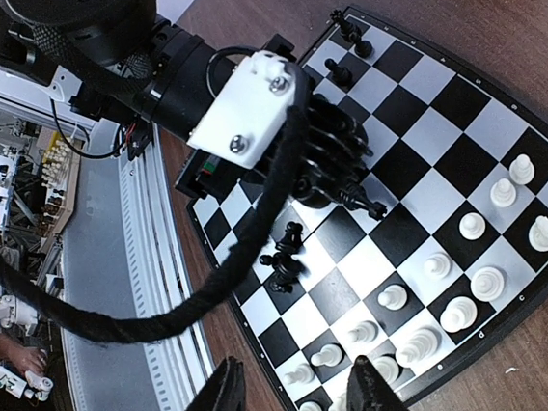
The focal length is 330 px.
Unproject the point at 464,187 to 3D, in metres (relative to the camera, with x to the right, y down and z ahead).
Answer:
(0.117, -0.010, 0.178)

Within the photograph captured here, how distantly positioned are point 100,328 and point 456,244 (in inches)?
7.27

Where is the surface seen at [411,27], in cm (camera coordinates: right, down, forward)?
(11.8, -15.4, 23.8)

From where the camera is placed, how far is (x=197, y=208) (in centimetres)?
34.4

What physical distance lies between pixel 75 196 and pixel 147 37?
0.738 m

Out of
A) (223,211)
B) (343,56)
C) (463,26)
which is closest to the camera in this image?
(463,26)

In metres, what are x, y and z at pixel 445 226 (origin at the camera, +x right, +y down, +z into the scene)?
(0.105, 0.013, 0.182)

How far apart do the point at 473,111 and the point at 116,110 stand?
524mm

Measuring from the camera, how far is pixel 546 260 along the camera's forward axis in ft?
0.449

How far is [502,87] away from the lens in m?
0.168

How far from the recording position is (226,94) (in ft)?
0.448

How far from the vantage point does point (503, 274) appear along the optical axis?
5.99 inches

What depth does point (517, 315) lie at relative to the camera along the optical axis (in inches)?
5.57

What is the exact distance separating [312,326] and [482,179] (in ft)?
0.505

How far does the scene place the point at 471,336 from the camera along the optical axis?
0.156 m

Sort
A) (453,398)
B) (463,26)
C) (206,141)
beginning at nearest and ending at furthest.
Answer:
(206,141) < (453,398) < (463,26)

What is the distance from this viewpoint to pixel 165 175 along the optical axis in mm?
441

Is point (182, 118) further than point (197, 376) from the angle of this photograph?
No

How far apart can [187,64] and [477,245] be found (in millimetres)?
192

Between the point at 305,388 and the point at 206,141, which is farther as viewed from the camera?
the point at 305,388

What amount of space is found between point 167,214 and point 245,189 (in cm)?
16.1

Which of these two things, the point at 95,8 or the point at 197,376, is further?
the point at 197,376

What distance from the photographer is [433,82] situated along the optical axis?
0.202 metres
